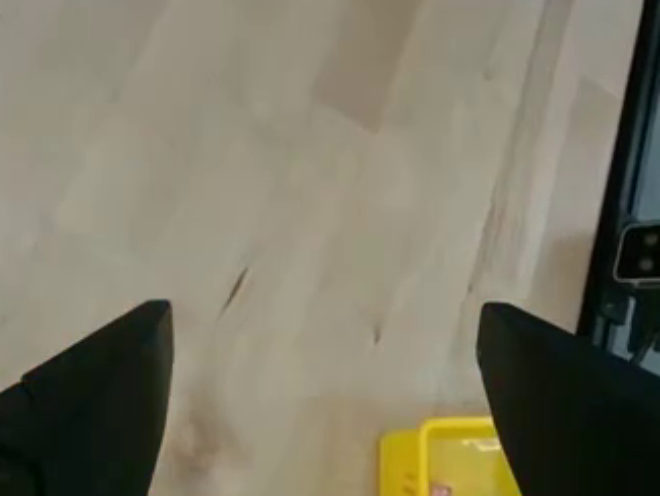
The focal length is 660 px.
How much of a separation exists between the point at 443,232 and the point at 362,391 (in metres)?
0.12

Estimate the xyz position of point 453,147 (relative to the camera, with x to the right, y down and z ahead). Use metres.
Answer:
(0.084, -0.070, 0.464)

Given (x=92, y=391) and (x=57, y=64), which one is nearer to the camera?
(x=92, y=391)

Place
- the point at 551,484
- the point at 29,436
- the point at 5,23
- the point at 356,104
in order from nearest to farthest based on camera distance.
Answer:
the point at 29,436 → the point at 551,484 → the point at 5,23 → the point at 356,104

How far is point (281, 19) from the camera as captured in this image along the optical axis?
0.41 meters

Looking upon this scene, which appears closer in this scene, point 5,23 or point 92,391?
point 92,391

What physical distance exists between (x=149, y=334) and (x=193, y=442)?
25.8 centimetres

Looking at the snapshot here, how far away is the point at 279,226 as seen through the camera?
0.38m

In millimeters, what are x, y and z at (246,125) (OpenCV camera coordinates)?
(-49, -72, 378)

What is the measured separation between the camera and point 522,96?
0.51m

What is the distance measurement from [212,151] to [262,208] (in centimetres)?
4.3

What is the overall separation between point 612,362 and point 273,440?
0.29 meters

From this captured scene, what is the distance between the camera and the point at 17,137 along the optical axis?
30.4 centimetres

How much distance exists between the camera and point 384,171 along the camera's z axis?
428mm

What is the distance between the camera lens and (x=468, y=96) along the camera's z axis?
48.0 centimetres

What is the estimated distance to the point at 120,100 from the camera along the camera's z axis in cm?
33.7

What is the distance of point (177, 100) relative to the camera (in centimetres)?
35.6

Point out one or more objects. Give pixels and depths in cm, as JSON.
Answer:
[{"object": "yellow tray", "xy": [411, 450], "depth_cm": 36.7}]
